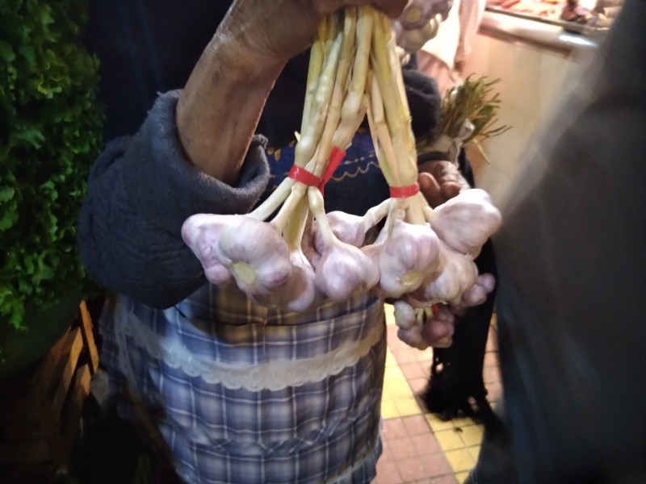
[request] Estimate depth: the spot at (568,184). Roughly is fine.
[reply] Measured from the camera, the spot at (568,184) is 29 inches away.
[request] How far off is the bunch of garlic near (339,239) from whoever took this picture? Roughly is fine.
[reply] From where the picture was taken, the bunch of garlic near (339,239) is about 27 inches away.
[request] If you measured from the camera, would the spot at (534,331) or the spot at (115,121) be closer?
[reply] Of the two, the spot at (534,331) and the spot at (115,121), the one nearest the camera is the spot at (534,331).
[request] Range to the spot at (536,245)? Roughly is fine.
[reply] Relative to the camera, the spot at (536,245) sits at a depth of 31 inches.
